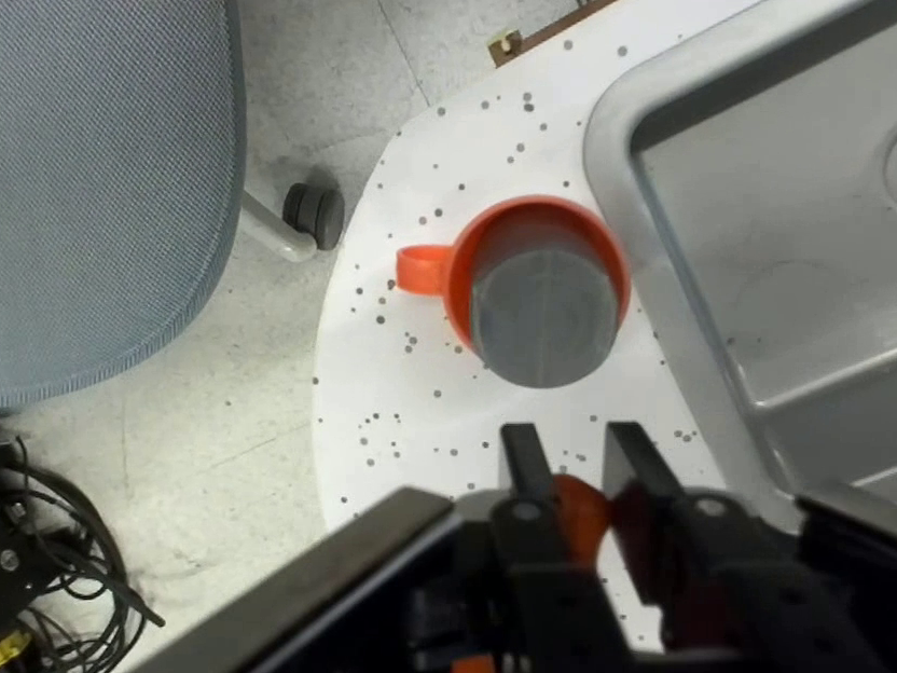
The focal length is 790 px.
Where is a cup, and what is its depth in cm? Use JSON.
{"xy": [528, 278], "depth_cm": 21.6}
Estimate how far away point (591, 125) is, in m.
0.258
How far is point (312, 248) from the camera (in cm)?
77.1
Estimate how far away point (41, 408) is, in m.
0.924
